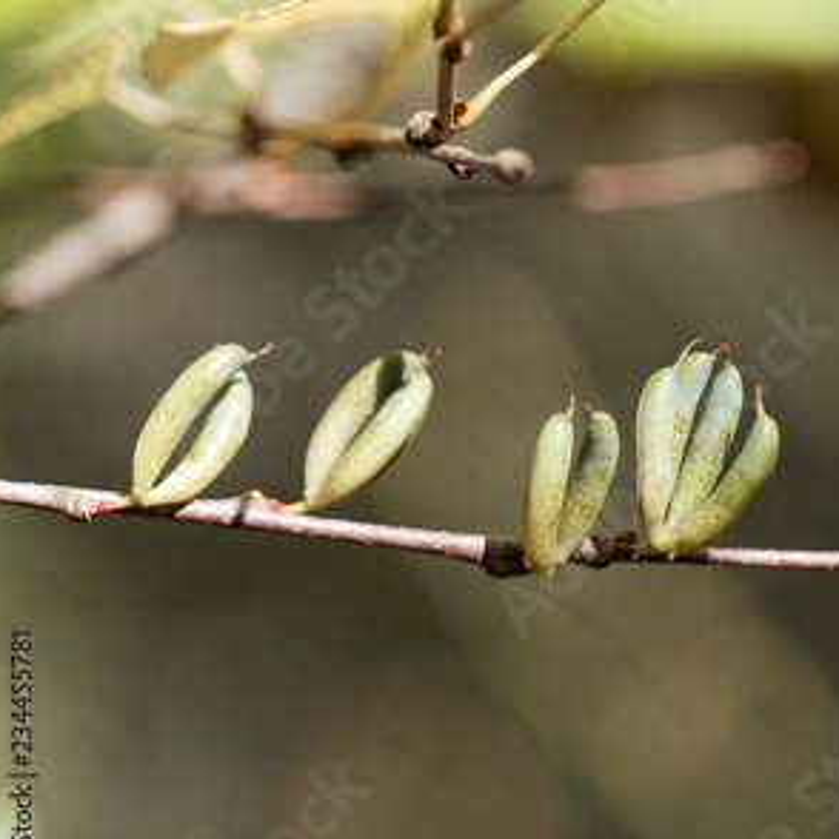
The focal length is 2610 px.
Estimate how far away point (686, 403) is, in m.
0.20
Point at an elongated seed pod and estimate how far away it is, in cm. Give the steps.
Pixel: (666, 429)
Endpoints: (643, 529), (689, 343)
Size in pixels = sqrt((689 - 643)^2 + (529 - 343)^2) = 192 px
Real size: about 1.5 cm
Distance = focal length * real size / size in pixels = 2610 * 1.5 / 192 = 20.4 cm
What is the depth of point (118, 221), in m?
0.27
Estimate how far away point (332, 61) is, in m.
0.27
